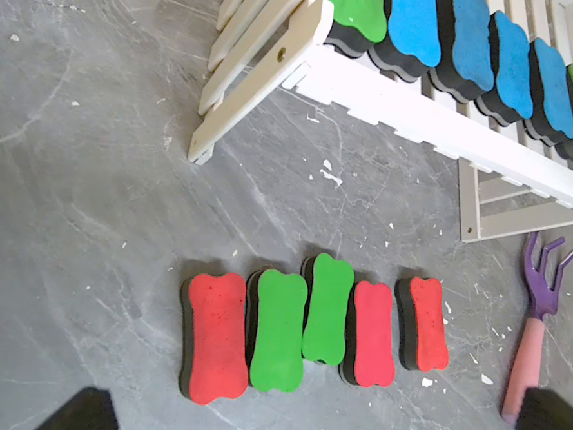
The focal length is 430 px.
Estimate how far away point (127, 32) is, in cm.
31.0
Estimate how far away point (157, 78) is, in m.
0.313
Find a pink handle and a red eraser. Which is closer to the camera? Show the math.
Pink handle: pixel (528, 345), depth ≈ 43.3 cm
Red eraser: pixel (214, 297), depth ≈ 27.3 cm
Depths: 27.3 < 43.3
Answer: red eraser
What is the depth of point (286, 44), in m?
0.201
